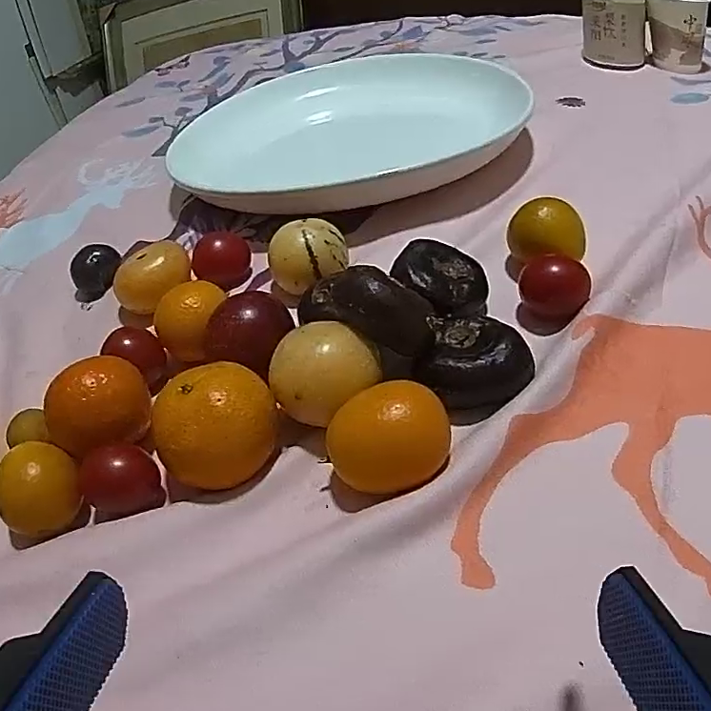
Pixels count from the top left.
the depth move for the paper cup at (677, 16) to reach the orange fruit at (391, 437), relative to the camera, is closer
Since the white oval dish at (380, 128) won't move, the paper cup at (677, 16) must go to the left in the image to meet it.
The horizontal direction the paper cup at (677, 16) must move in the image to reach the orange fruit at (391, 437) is left.
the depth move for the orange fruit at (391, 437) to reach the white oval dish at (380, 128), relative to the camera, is farther
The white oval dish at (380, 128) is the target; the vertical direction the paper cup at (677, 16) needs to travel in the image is down.
